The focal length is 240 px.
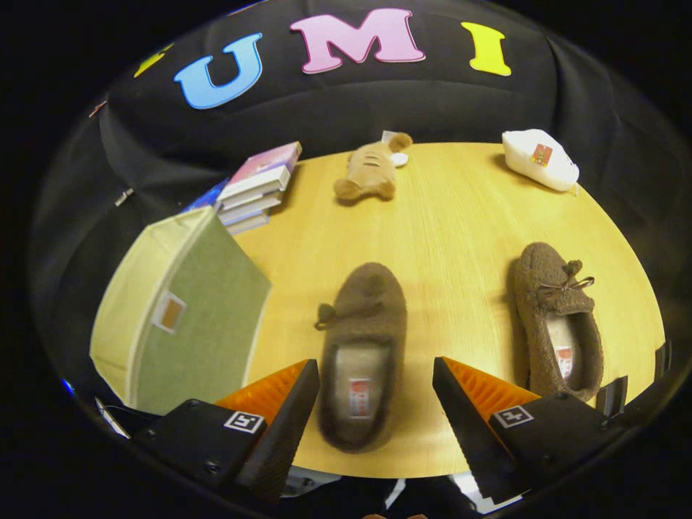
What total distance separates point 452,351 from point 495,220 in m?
0.261

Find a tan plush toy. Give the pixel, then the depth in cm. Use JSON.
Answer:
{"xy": [370, 171], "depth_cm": 42.7}

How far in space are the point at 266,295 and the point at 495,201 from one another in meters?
0.441

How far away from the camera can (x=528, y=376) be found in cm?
16.2

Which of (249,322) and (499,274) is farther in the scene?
(249,322)

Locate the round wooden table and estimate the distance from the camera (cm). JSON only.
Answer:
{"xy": [457, 231], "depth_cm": 34.0}

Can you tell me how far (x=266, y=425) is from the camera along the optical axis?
0.065 m

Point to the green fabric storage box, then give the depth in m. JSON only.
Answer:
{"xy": [187, 313], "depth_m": 0.196}

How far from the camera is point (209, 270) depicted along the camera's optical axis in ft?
0.777

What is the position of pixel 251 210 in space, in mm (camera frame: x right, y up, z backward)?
(-207, 120, -474)

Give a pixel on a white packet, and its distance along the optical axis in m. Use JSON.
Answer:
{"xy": [542, 160], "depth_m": 0.295}

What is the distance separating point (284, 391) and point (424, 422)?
6.72 inches

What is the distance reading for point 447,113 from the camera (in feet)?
1.801

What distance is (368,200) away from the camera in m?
0.462

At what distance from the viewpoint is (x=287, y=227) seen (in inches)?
18.59

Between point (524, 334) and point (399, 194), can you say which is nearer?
point (524, 334)

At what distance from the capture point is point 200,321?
0.213m

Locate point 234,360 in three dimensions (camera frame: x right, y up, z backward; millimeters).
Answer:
(-145, -141, -250)

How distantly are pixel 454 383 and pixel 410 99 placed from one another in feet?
2.514

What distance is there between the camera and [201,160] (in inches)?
27.74

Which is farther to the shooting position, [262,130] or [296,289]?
[262,130]
